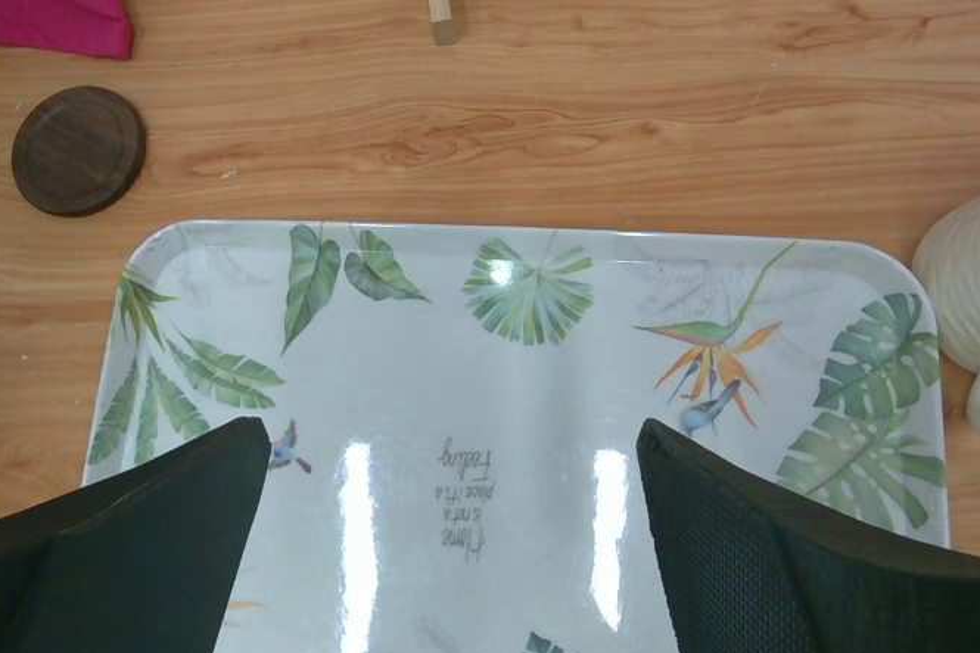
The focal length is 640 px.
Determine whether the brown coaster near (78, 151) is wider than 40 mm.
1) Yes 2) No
1)

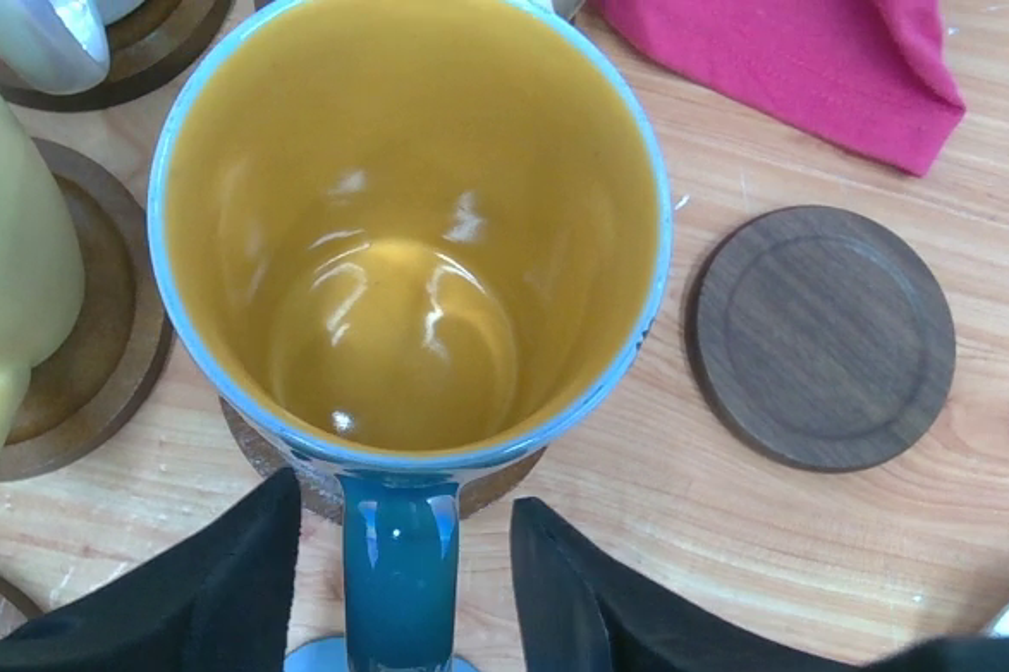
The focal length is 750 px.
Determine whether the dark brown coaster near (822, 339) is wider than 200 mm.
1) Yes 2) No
2)

